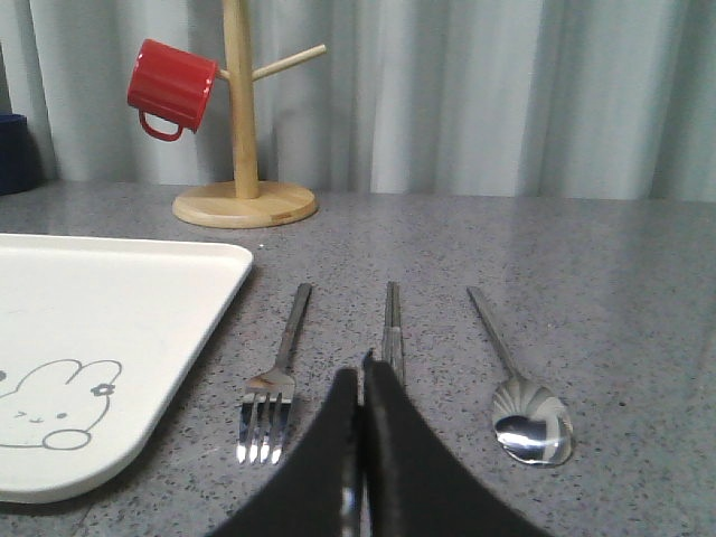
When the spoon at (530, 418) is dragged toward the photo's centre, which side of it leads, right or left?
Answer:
left
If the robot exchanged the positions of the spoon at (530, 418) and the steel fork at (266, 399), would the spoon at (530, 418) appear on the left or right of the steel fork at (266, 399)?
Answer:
left
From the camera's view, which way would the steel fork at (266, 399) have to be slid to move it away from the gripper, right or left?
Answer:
left
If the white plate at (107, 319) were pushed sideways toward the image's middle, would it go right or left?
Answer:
right
